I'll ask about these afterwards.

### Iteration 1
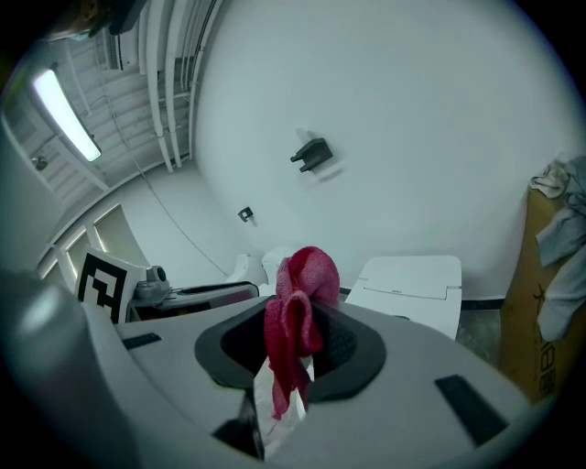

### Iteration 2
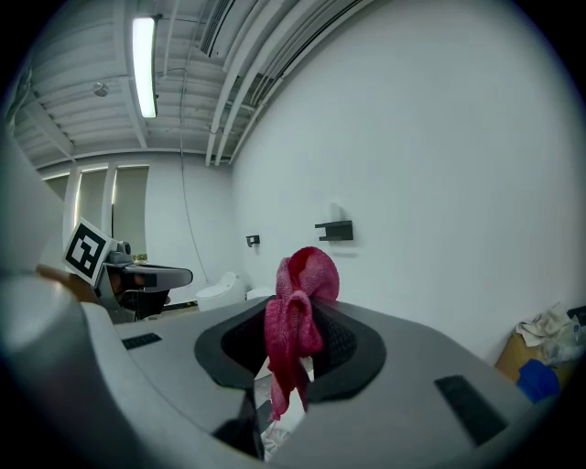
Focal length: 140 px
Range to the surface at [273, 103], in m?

1.10

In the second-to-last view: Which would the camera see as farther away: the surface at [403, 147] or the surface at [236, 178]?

surface at [236, 178]

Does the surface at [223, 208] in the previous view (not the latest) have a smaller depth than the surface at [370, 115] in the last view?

no

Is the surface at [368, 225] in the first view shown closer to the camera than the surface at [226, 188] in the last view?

yes

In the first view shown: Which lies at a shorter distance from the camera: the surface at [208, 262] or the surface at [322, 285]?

surface at [322, 285]

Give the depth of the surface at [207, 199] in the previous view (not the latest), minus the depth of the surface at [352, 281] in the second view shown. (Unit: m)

1.56

